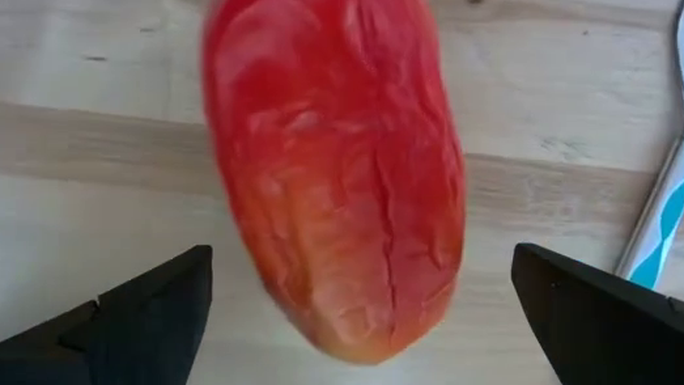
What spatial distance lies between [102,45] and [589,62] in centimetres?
14.6

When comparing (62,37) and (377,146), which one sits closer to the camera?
(377,146)

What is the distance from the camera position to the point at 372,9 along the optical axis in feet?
0.249

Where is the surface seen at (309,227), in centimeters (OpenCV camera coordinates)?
(-0.7, 0.7, 9.2)

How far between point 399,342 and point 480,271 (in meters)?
0.070

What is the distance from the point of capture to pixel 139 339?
71 mm

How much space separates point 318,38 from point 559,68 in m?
0.086

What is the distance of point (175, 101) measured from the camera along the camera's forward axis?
132 millimetres

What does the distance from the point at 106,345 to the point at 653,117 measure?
158 mm

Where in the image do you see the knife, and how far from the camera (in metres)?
[680,186], 0.144 metres

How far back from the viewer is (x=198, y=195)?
149 mm

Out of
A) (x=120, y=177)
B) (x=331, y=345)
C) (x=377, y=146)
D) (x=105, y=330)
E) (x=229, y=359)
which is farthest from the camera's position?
(x=229, y=359)

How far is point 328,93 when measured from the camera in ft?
0.260

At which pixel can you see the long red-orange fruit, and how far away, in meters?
[336,153], 0.084 meters

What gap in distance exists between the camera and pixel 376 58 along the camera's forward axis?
7.8cm

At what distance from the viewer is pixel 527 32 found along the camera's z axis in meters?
0.123

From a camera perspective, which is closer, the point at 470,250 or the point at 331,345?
the point at 331,345

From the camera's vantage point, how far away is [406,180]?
8.7cm

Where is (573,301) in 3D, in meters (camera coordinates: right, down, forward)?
(0.046, 0.022, 0.086)
